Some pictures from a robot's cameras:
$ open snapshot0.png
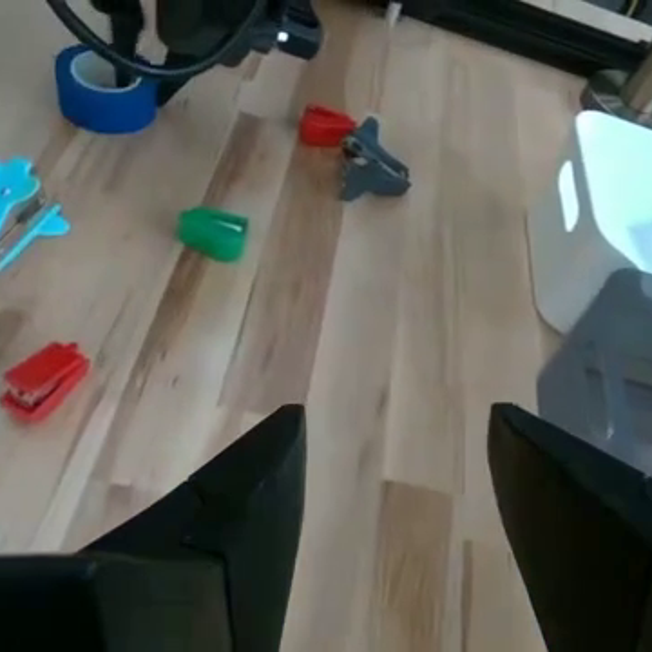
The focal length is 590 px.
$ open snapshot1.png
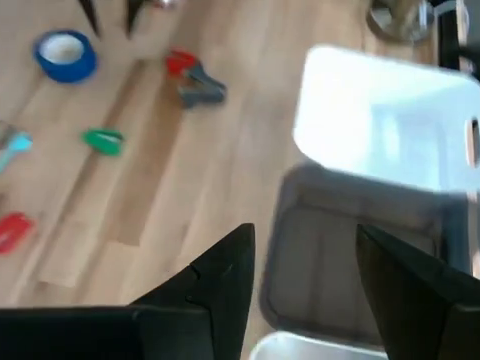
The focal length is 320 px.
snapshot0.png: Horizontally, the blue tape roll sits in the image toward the left.
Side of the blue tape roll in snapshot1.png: left.
